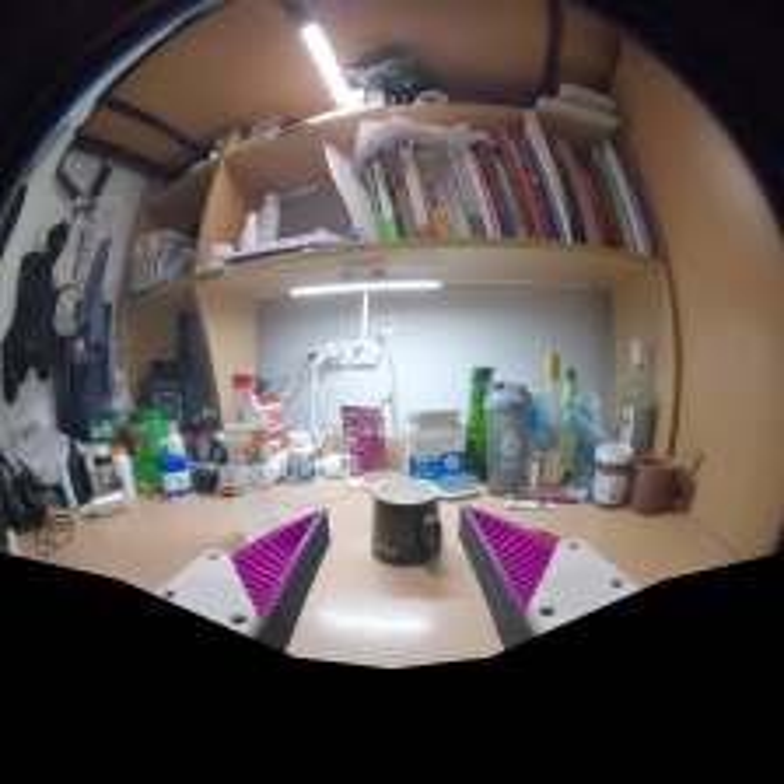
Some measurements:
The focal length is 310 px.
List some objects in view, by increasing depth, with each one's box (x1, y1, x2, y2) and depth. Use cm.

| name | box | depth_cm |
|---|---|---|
| black mug | [371, 480, 441, 567] | 36.0 |
| book | [553, 136, 602, 245] | 40.4 |
| book | [522, 108, 570, 242] | 40.5 |
| book | [592, 147, 637, 252] | 41.8 |
| book | [497, 126, 546, 238] | 43.6 |
| book | [581, 168, 620, 248] | 44.7 |
| book | [399, 144, 434, 238] | 48.2 |
| book | [472, 140, 514, 238] | 48.5 |
| clear glass bottle | [620, 340, 654, 455] | 48.6 |
| book | [413, 150, 448, 238] | 49.6 |
| book | [444, 144, 486, 238] | 49.7 |
| gray shaker bottle | [483, 382, 532, 497] | 54.4 |
| green bottle | [466, 368, 494, 483] | 65.6 |

